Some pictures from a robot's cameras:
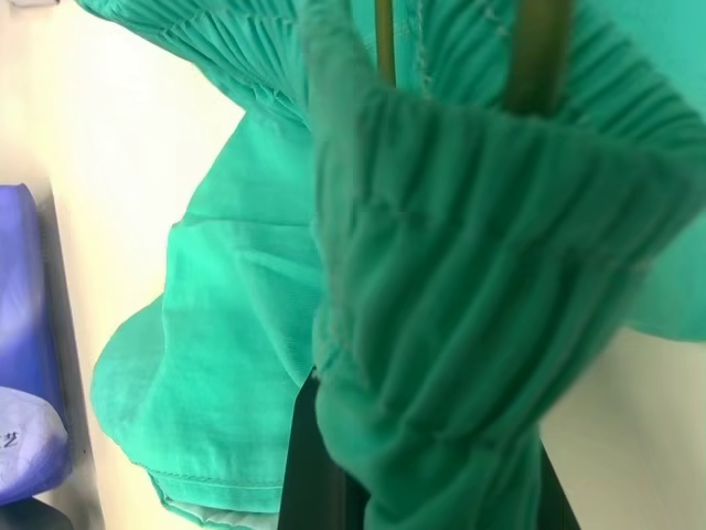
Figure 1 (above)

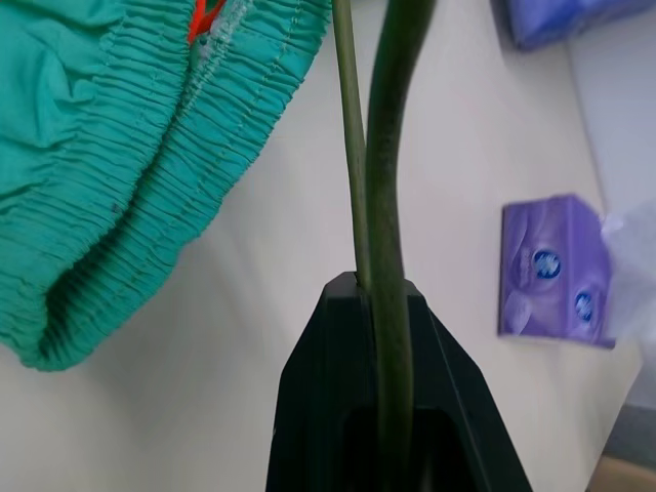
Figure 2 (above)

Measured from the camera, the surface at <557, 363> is 16.1 in away.
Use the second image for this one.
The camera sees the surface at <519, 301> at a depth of 13.0 in.
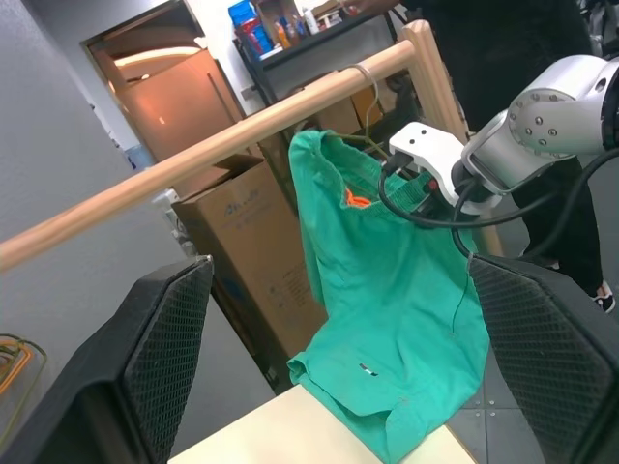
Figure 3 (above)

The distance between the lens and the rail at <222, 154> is 14.6 in.
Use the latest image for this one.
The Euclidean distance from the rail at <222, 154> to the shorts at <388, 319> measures 9.6 in.
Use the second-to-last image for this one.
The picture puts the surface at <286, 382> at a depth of 2.5 in.
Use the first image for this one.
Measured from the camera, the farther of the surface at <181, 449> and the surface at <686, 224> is the surface at <181, 449>.
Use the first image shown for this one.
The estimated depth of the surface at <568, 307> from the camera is 2.7 in.
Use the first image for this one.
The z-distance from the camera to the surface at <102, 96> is 12.3 in.
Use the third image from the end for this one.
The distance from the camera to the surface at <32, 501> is 12.3 in.
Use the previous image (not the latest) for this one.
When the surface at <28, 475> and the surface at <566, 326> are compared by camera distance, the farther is the surface at <566, 326>.
